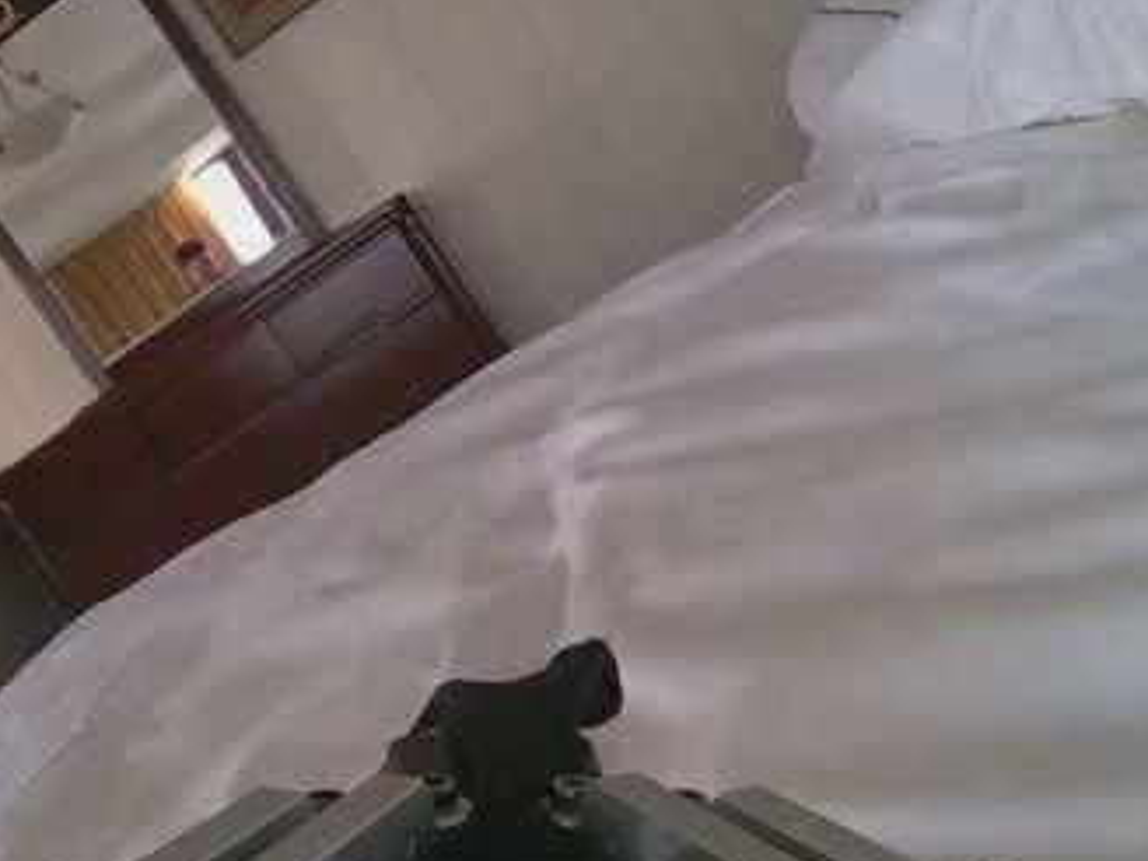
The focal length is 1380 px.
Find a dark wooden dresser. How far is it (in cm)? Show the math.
Pixel: (250, 397)
Edge pixels: (29, 541), (450, 265)
Size in pixels = √((450 - 29)² + (541 - 265)²) = 503 px
Actual size ≈ 113.4 cm
Distance from the camera = focal length × actual size / size in pixels = 1380 × 113.4 / 503 = 311.1 cm
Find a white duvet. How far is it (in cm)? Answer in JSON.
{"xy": [1058, 502], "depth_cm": 36.8}
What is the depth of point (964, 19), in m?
0.813
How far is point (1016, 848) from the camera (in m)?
0.274
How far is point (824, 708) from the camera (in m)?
0.363
